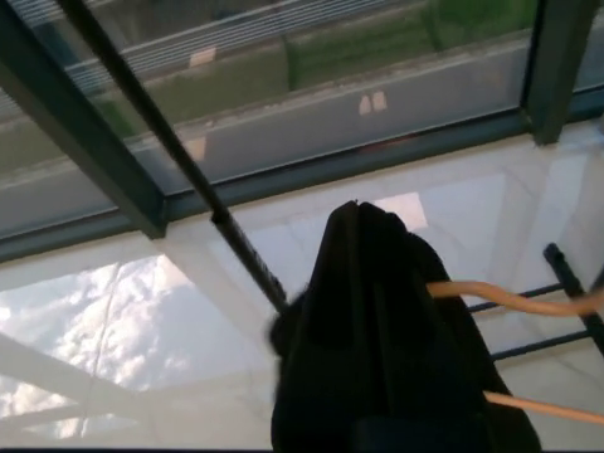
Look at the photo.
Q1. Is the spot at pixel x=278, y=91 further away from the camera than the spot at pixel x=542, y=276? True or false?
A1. true

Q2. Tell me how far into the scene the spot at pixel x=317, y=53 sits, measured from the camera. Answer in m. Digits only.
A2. 1.25

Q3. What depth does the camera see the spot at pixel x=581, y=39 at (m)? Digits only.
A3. 1.11

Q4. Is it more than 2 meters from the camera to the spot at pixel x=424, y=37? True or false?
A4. false

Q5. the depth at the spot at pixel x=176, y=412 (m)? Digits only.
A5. 1.19

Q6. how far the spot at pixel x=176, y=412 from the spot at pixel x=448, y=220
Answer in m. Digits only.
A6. 1.02

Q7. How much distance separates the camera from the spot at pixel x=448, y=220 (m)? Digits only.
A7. 1.34

